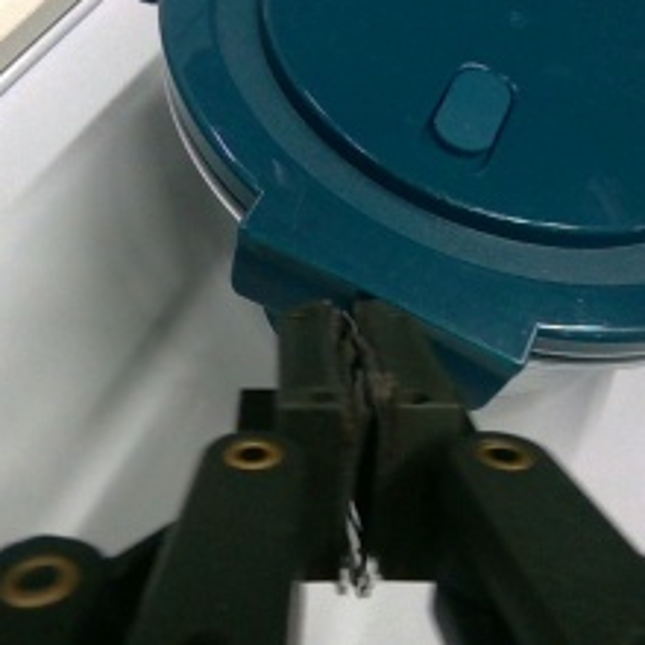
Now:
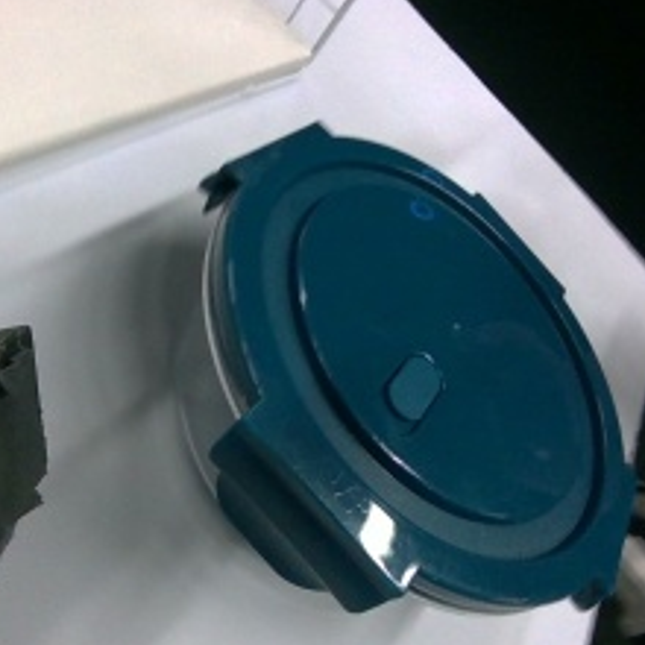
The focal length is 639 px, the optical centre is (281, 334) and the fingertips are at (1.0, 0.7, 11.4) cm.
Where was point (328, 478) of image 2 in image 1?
[374, 260]
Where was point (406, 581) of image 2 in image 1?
[525, 351]
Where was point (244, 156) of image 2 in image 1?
out of view
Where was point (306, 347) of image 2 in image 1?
[305, 114]
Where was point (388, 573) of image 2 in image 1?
[495, 348]
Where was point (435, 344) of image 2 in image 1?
[488, 47]
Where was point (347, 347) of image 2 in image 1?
[363, 95]
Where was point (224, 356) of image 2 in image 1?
[212, 172]
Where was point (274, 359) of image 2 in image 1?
[264, 145]
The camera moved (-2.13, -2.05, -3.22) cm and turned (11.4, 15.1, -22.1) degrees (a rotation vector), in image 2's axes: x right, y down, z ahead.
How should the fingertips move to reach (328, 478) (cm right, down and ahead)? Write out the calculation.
In image 1: (374, 260)
Lens distortion: small
With the camera's turn undone = (374, 260) rotated by (-11.4, -15.1, 22.1) degrees = (205, 393)
Shift in x = 205 - 328 = -123 px
Pixels from centre = 205 - 281 = -76 px
Depth = (focal length * move right - pixels from centre * move ahead) / shift = (639 * (-2.13) - (-76) * (-3.22)) / (-123) = (-1361.07 - 244.72) / (-123) = -1605.79 / (-123) = 13.1 cm
Right of the camera = (x - centre x) * depth / focal length = (328 - 281) * 13.1 / 639 = 1.0 cm
Down from the camera = (y - centre y) * depth / focal length = (478 - 334) * 13.1 / 639 = 3.0 cm
Offset = (right, down, depth) - fingertips = (1.0, 3.0, 13.1) - (1.0, 0.7, 11.4) = (0.0, 2.3, 1.7) cm
Between the fingers? no
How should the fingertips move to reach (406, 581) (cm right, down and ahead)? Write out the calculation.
In image 1: (525, 351)
Lens distortion: small
With the camera's turn undone = (525, 351) rotated by (-11.4, -15.1, 22.1) degrees = (307, 531)
Shift in x = 307 - 406 = -99 px
Pixels from centre = 307 - 281 = 26 px
Depth = (focal length * move right - pixels from centre * move ahead) / shift = (639 * (-2.13) - 26 * (-3.22)) / (-99) = (-1361.07 - (-83.72)) / (-99) = -1277.35 / (-99) = 12.9 cm
Right of the camera = (x - centre x) * depth / focal length = (406 - 281) * 12.9 / 639 = 2.5 cm
Down from the camera = (y - centre y) * depth / focal length = (581 - 334) * 12.9 / 639 = 5.0 cm
Offset = (right, down, depth) - fingertips = (2.5, 5.0, 12.9) - (1.0, 0.7, 11.4) = (1.5, 4.3, 1.5) cm
Between the fingers? no
